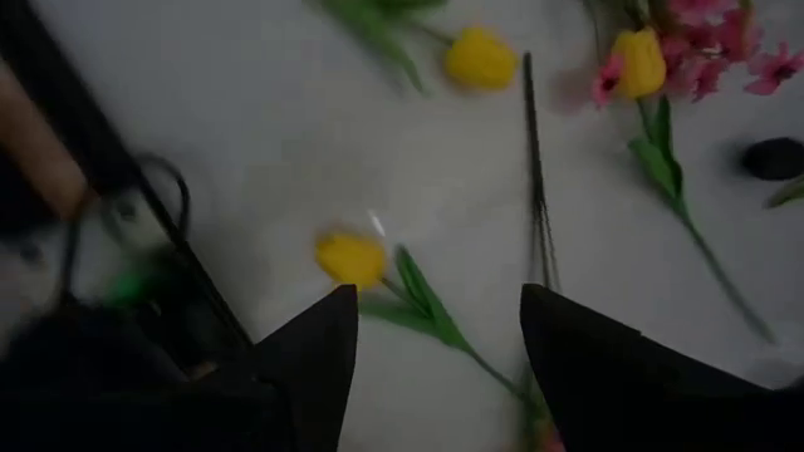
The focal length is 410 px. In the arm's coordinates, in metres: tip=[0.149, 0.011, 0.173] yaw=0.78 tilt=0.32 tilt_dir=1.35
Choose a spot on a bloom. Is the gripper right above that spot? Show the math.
Bloom: at (349, 255)
Going straight down, the gripper lands at: (349, 212)
Gap right in the image ~ -0.003 m
Gap up in the image ~ -0.026 m
Image right, in the arm's axes = (cos(yaw), sin(yaw)) = (cos(0.78), sin(0.78)) = (0.711, 0.703)
Image up, in the arm's axes = (-sin(yaw), cos(yaw)) = (-0.703, 0.711)
Move = gap right * image right + gap up * image up = -0.003 * (0.711, 0.703) + (-0.026) * (-0.703, 0.711) = (0.016, -0.021) m
Goal = tip + move = (0.149, 0.011) + (0.016, -0.021) = (0.165, -0.010) m
Distance to move = sqrt(0.016**2 + (-0.021)**2) = 0.026 m
Lined up (within 0.02 m)? 0.026 >= 0.02, so no
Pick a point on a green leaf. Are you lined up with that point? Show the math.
Green leaf: at (420, 289)
Going straight down, the gripper lands at: (349, 212)
Gap right in the image ~ 0.052 m
Gap up in the image ~ -0.061 m
Image right, in the arm's axes = (cos(yaw), sin(yaw)) = (cos(0.78), sin(0.78)) = (0.711, 0.703)
Image up, in the arm's axes = (-sin(yaw), cos(yaw)) = (-0.703, 0.711)
Move = gap right * image right + gap up * image up = 0.052 * (0.711, 0.703) + (-0.061) * (-0.703, 0.711) = (0.080, -0.007) m
Goal = tip + move = (0.149, 0.011) + (0.080, -0.007) = (0.229, 0.004) m
Distance to move = sqrt(0.080**2 + (-0.007)**2) = 0.080 m
Lined up (within 0.02 m)? 0.080 >= 0.02, so no
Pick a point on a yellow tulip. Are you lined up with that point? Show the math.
Yellow tulip: at (481, 60)
Going straight down, the gripper lands at: (349, 212)
Gap right in the image ~ 0.084 m
Gap up in the image ~ 0.099 m
Image right, in the arm's axes = (cos(yaw), sin(yaw)) = (cos(0.78), sin(0.78)) = (0.711, 0.703)
Image up, in the arm's axes = (-sin(yaw), cos(yaw)) = (-0.703, 0.711)
Move = gap right * image right + gap up * image up = 0.084 * (0.711, 0.703) + 0.099 * (-0.703, 0.711) = (-0.010, 0.129) m
Goal = tip + move = (0.149, 0.011) + (-0.010, 0.129) = (0.139, 0.140) m
Distance to move = sqrt((-0.010)**2 + 0.129**2) = 0.129 m
Lined up (within 0.02 m)? 0.129 >= 0.02, so no
